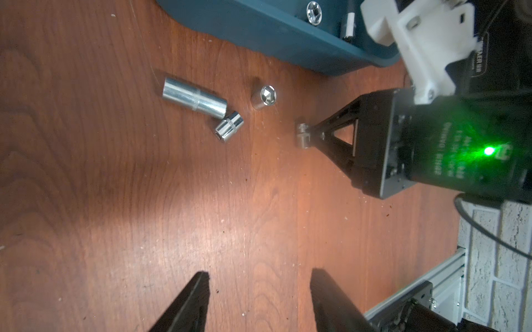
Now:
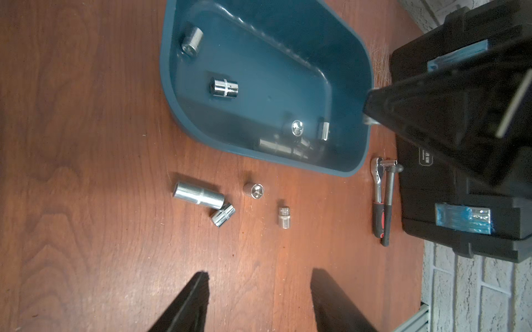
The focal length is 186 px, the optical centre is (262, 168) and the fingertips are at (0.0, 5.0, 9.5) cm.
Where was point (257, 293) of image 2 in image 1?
[278, 224]
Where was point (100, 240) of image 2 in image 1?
[81, 150]
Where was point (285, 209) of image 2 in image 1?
[304, 125]
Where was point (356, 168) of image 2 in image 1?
[394, 57]
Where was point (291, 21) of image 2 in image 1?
out of view
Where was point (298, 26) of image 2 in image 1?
out of view
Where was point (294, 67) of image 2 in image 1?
out of view
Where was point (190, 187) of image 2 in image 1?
[181, 85]
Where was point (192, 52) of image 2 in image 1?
out of view
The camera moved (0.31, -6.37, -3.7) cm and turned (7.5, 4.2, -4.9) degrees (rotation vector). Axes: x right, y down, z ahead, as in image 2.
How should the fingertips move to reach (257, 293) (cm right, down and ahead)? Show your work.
Match in image 1: (278, 224)
Lens distortion: small, but non-square pixels can throw off triangulation
Estimated depth ≈ 23.9 cm
Right of the camera ≈ -0.7 cm
Down from the camera ≈ 15.0 cm
From the fingertips = (right, down, depth) − fingertips = (-0.7, 15.0, 23.9) − (0.0, 5.0, 9.5) = (-0.7, 10.0, 14.4) cm
Would closing now pinch that exact spot? no
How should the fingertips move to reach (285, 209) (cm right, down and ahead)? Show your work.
Match in image 1: (304, 125)
Lens distortion: small, but non-square pixels can throw off triangulation
Estimated depth ≈ 24.7 cm
Right of the camera ≈ 3.0 cm
Down from the camera ≈ 5.1 cm
From the fingertips = (right, down, depth) − fingertips = (3.0, 5.1, 24.7) − (0.0, 5.0, 9.5) = (3.0, 0.1, 15.2) cm
Would closing now pinch that exact spot? no
